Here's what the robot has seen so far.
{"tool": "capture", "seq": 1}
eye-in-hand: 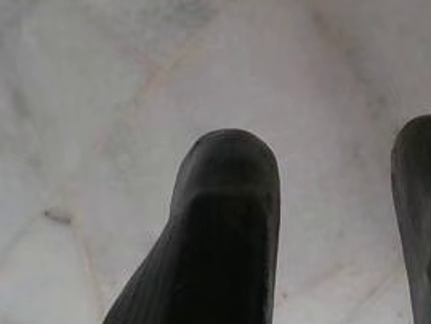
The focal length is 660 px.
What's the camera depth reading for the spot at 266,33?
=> Close to 65.0 cm.
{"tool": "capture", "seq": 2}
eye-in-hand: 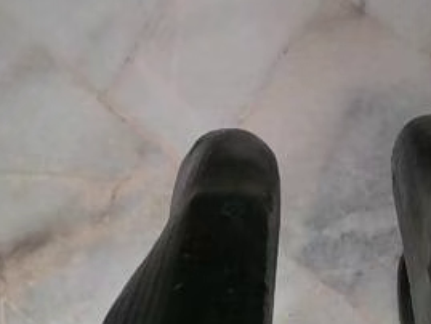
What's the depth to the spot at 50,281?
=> Depth: 73.9 cm.
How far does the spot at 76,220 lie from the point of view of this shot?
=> Somewhere near 73.6 cm.
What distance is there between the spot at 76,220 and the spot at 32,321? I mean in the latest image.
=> I get 11.8 cm.
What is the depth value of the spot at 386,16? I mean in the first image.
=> The camera is 62.0 cm from the spot at 386,16.
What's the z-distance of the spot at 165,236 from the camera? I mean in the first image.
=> Roughly 7.6 cm from the viewpoint.
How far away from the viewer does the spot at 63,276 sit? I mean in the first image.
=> Its depth is about 70.8 cm.
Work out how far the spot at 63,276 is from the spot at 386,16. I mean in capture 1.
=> About 42.3 cm.
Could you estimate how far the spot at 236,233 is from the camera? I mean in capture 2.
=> 6.9 cm, roughly.
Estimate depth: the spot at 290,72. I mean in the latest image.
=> It's about 68.1 cm away.
